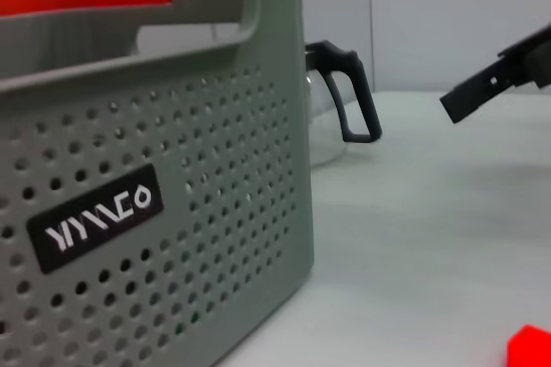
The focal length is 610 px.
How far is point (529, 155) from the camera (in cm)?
60.4
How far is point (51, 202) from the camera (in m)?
0.216
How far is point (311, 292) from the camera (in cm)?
38.0
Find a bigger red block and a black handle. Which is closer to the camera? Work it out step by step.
Bigger red block: at (541, 356), depth ~ 28.3 cm
Black handle: at (327, 59), depth ~ 59.3 cm
Depths: 28.3 < 59.3
Closer: bigger red block
